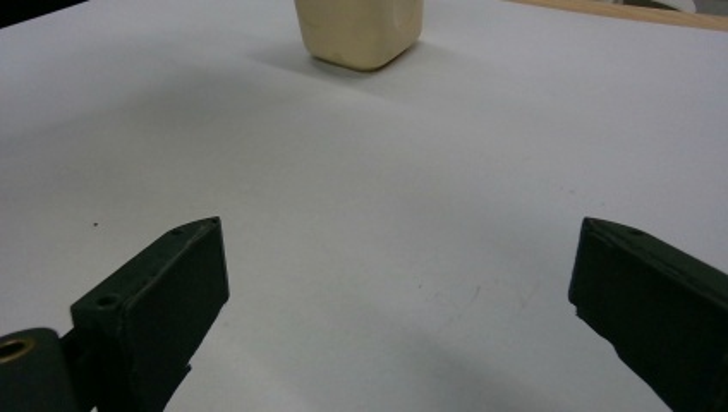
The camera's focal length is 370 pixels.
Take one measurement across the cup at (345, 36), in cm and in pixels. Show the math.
Actual size ≈ 9.4 cm
Opposite edges: (303, 36), (419, 36)
Size in pixels = 419 - 303 = 116 px
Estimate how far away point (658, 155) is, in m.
0.200
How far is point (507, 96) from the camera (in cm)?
25.2
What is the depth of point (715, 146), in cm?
20.1
